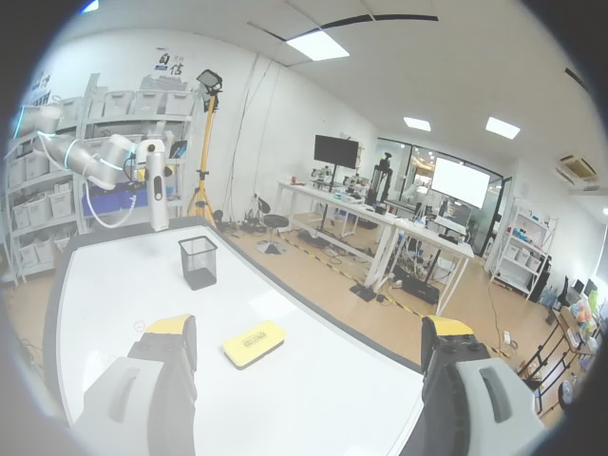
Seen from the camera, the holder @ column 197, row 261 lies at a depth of 1.3 ft.
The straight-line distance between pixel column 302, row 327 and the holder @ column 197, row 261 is 0.9 ft.
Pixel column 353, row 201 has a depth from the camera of 6.7 ft.
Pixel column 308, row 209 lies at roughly 13.4 ft from the camera.
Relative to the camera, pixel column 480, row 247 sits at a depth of 13.3 ft.
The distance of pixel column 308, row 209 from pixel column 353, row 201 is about 6.9 ft.
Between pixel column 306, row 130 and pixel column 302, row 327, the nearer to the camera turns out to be pixel column 302, row 327.
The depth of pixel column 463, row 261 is 10.0 ft.
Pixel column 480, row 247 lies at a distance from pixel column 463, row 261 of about 6.7 ft.
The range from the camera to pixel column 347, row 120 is 13.2 ft.
